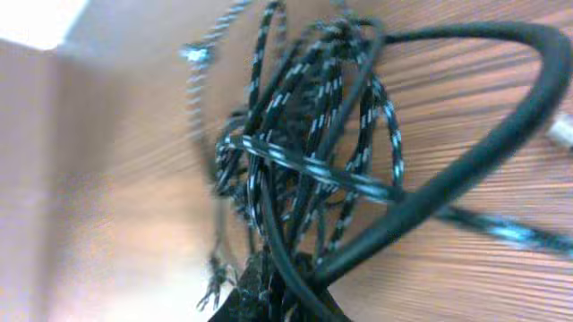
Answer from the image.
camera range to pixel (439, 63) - 14 centimeters
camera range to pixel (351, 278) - 16 centimeters
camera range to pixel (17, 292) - 56 centimeters
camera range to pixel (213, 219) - 23 centimeters
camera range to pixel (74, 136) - 45 centimeters
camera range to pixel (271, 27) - 21 centimeters
